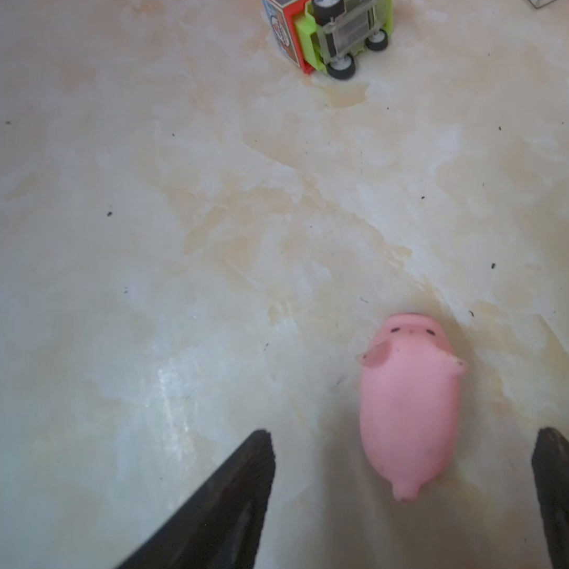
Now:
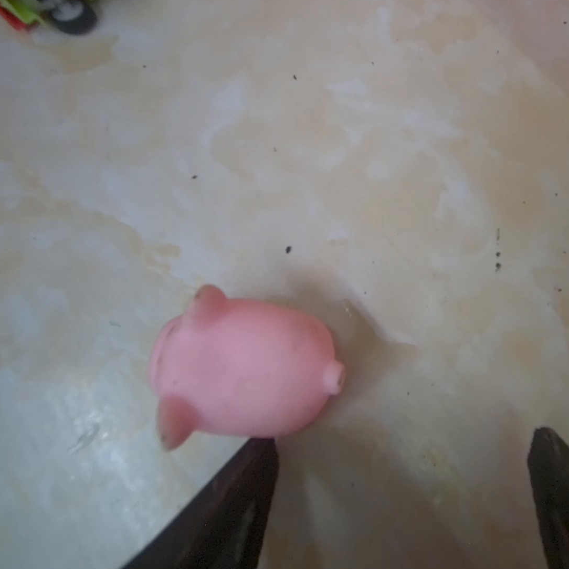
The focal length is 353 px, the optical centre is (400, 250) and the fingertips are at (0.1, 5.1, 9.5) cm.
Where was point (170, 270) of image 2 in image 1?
[404, 266]
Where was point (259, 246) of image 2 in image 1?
[470, 259]
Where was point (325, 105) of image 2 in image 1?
[523, 153]
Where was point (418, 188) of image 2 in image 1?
out of view
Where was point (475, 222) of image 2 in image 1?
out of view
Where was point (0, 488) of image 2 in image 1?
[286, 407]
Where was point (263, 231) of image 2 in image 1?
[474, 248]
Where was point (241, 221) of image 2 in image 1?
[457, 237]
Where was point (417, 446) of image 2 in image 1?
out of view
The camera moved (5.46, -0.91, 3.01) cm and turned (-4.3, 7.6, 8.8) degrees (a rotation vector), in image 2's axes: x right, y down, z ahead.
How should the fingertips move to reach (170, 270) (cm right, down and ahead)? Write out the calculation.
Match in image 1: (404, 266)
Lens distortion: small
Without the rotation = (404, 266) rotated by (4.3, -7.6, -8.8) degrees = (358, 242)
Disparity in x = 358 − 170 = 188 px
Pixels from centre = 358 − 400 = -42 px
Depth = (focal length × move right − pixels from centre × move ahead) ÷ disparity = (353 × 5.46 − (-42) × 3.01) ÷ 188 = (1927.38 − (-126.42)) ÷ 188 = 2053.8 ÷ 188 = 10.9 cm
Right of the camera = (x − centre x) × depth ÷ focal length = (170 − 400) × 10.9 ÷ 353 = -7.1 cm
Down from the camera = (y − centre y) × depth ÷ focal length = (270 − 250) × 10.9 ÷ 353 = 0.6 cm
Offset = (right, down, depth) − fingertips = (-7.1, 0.6, 10.9) − (0.1, 5.1, 9.5) = (-7.2, -4.5, 1.4) cm
Would closing now pinch that exact spot? no
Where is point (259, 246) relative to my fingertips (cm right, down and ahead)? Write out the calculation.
Match in image 1: (470, 259)
Lens distortion: small
Without the rotation = (470, 259) rotated by (4.3, -7.6, -8.8) degrees = (421, 226)
Disparity in x = 421 − 259 = 162 px
Pixels from centre = 421 − 400 = 21 px
Depth = (focal length × move right − pixels from centre × move ahead) ÷ disparity = (353 × 5.46 − 21 × 3.01) ÷ 162 = (1927.38 − 63.21) ÷ 162 = 1864.17 ÷ 162 = 11.5 cm
Right of the camera = (x − centre x) × depth ÷ focal length = (259 − 400) × 11.5 ÷ 353 = -4.6 cm
Down from the camera = (y − centre y) × depth ÷ focal length = (246 − 250) × 11.5 ÷ 353 = -0.1 cm
Offset = (right, down, depth) − fingertips = (-4.6, -0.1, 11.5) − (0.1, 5.1, 9.5) = (-4.7, -5.2, 2.0) cm
Would closing now pinch that exact spot? no
